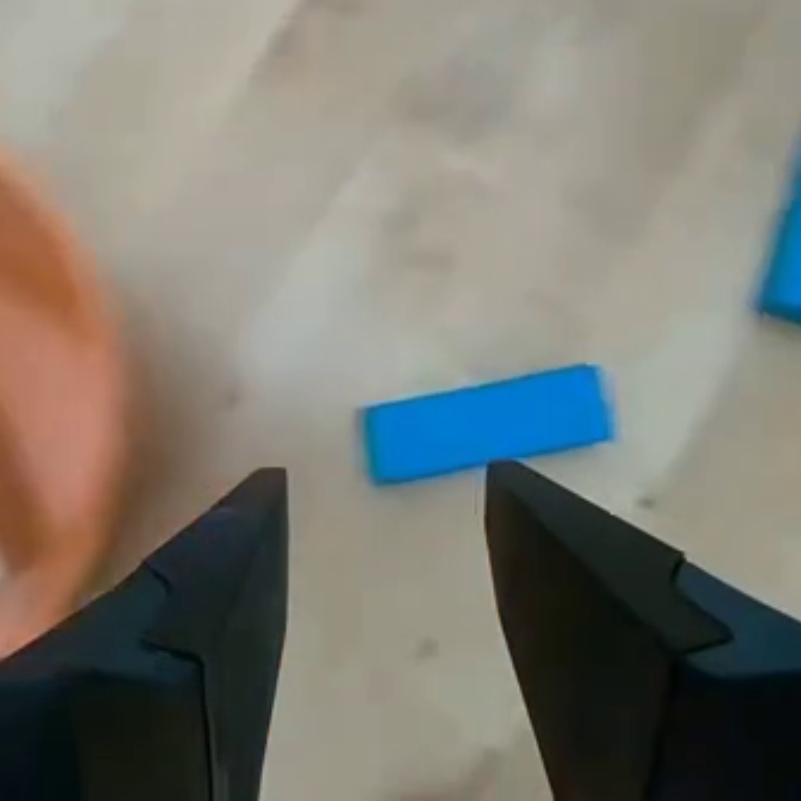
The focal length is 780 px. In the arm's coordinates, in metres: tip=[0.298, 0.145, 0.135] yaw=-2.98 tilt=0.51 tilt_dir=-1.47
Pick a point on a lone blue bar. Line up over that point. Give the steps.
Lone blue bar: pixel (487, 423)
Going straight down, the gripper lands at: (331, 509)
Offset right in the picture ≈ 0.047 m
Offset up in the picture ≈ 0.026 m
Picture right, in the arm's axes = (cos(yaw), sin(yaw)) = (cos(-2.98), sin(-2.98)) = (-0.987, -0.161)
Picture up, in the arm's axes = (-sin(yaw), cos(yaw)) = (0.161, -0.987)
Move = offset right * picture right + offset up * picture up = 0.047 * (-0.987, -0.161) + 0.026 * (0.161, -0.987) = (-0.042, -0.033) m
Goal = tip + move = (0.298, 0.145) + (-0.042, -0.033) = (0.256, 0.112) m
Distance to move = sqrt((-0.042)^2 + (-0.033)^2) = 0.053 m
Lined up before moving (within 0.02 m)? 0.053 >= 0.02, so no
